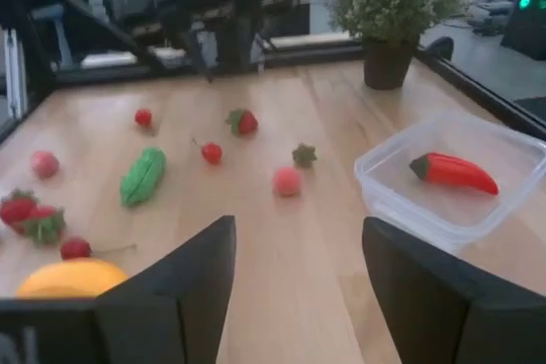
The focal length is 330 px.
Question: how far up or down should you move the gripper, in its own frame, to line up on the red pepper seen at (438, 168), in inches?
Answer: down 2.0 in

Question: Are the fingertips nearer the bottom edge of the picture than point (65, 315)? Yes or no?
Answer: no

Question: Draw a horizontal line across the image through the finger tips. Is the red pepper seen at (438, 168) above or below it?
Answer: above

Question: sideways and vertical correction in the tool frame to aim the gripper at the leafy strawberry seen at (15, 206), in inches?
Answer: left 10.6 in, then down 3.3 in

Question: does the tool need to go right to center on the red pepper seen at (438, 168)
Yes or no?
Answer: yes

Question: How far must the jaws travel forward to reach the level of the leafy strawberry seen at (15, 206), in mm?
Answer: 202 mm

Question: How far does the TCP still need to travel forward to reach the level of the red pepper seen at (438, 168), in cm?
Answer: 22.6 cm

